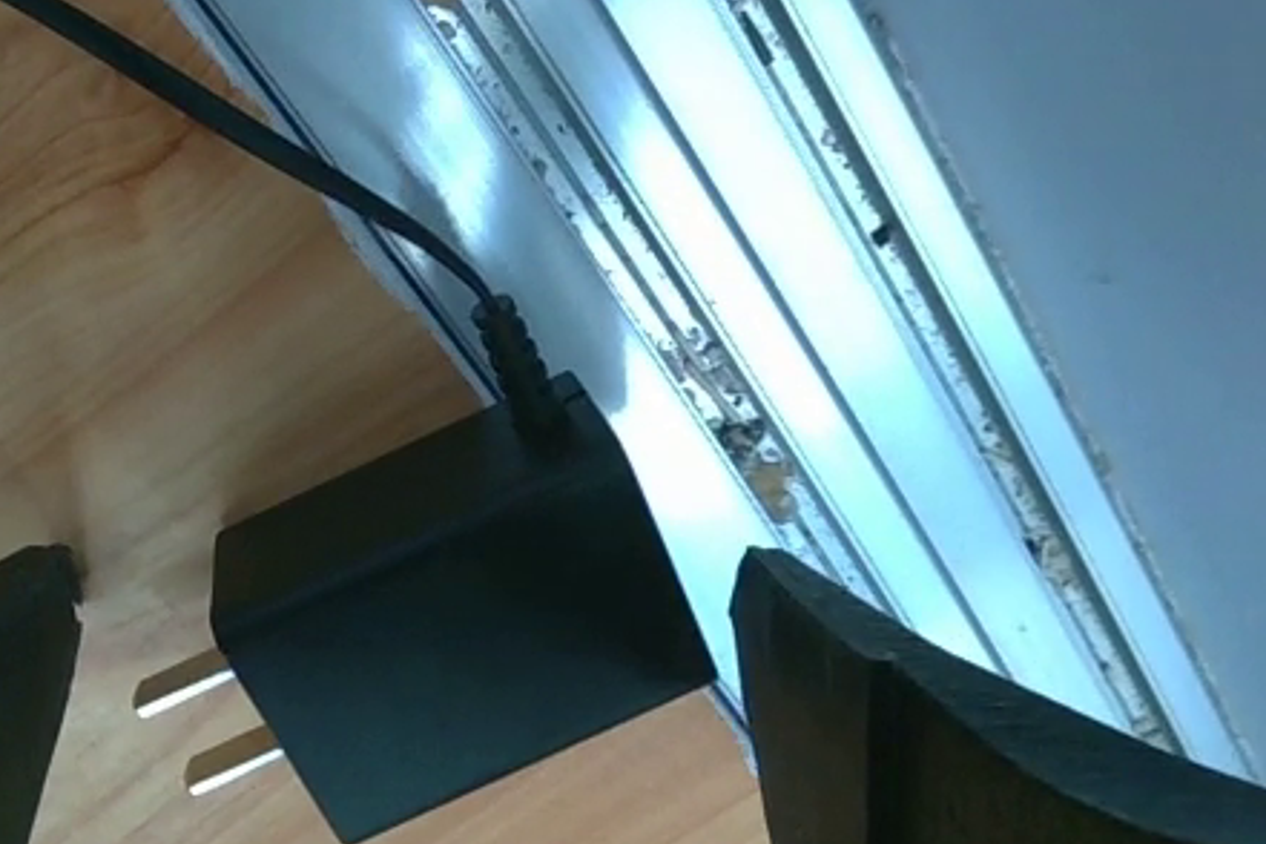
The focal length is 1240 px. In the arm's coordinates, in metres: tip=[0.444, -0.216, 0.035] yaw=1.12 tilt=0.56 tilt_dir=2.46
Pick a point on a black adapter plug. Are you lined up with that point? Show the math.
Black adapter plug: at (449, 610)
Where the gripper would land: (401, 577)
Error right in the picture ≈ 0.004 m
Error up in the picture ≈ 0.003 m
Picture right, in the arm's axes = (cos(yaw), sin(yaw)) = (cos(1.12), sin(1.12)) = (0.436, 0.900)
Picture up, in the arm's axes = (-sin(yaw), cos(yaw)) = (-0.900, 0.436)
Move = error right * picture right + error up * picture up = 0.004 * (0.436, 0.900) + 0.003 * (-0.900, 0.436) = (-0.001, 0.005) m
Goal = tip + move = (0.444, -0.216) + (-0.001, 0.005) = (0.443, -0.211) m
Distance to move = sqrt((-0.001)^2 + 0.005^2) = 0.005 m
Lined up (within 0.02 m)? 0.005 < 0.02, so yes
